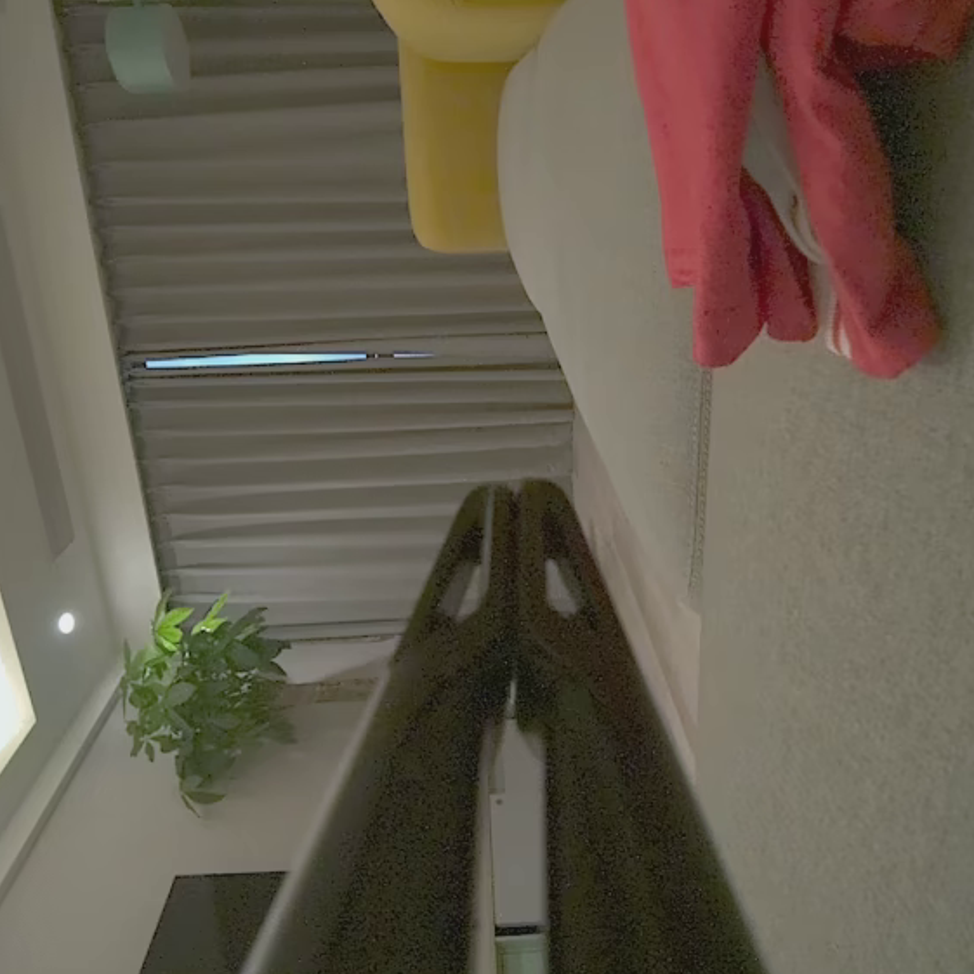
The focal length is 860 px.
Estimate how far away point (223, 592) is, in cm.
423.8
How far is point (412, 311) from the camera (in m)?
3.788
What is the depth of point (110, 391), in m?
3.784
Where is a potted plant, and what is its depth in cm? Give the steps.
Pixel: (200, 677)
Edge pixels: (197, 620), (215, 800)
Span in pixels = sqrt((215 - 197)^2 + (800 - 620)^2) = 181 px
Actual span ≈ 71.7 cm
Distance from the camera = focal length * actual span / span in pixels = 860 * 71.7 / 181 = 340.7 cm
